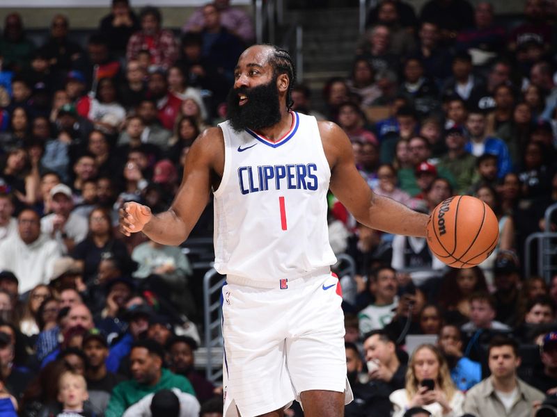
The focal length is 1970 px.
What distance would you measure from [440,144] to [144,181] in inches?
126

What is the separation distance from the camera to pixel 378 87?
23.6 m

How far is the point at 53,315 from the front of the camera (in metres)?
17.0

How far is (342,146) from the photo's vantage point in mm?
8945

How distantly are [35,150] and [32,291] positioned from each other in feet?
15.3

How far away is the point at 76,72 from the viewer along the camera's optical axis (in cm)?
2489

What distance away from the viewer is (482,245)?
8.79m

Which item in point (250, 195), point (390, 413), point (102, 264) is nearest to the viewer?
point (250, 195)

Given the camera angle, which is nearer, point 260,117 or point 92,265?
point 260,117

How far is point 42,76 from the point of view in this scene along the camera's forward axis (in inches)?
983

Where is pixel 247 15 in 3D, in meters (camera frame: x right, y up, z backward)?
(-0.40, 2.49, -25.47)

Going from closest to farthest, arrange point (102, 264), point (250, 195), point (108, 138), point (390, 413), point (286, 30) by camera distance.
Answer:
point (250, 195)
point (390, 413)
point (102, 264)
point (108, 138)
point (286, 30)

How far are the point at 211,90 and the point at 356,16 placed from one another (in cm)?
468

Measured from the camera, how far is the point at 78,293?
1736 cm

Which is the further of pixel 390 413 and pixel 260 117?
pixel 390 413

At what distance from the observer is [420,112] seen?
22422 millimetres

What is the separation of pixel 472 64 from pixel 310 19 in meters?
4.87

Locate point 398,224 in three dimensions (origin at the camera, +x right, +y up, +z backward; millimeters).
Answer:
(558, -76, -9172)

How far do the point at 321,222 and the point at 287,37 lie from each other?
691 inches

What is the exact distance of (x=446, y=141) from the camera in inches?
814

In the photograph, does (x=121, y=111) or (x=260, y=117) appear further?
(x=121, y=111)

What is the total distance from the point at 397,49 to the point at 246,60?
51.4ft

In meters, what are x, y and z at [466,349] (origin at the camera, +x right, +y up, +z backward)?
(1.49, -1.12, -15.61)
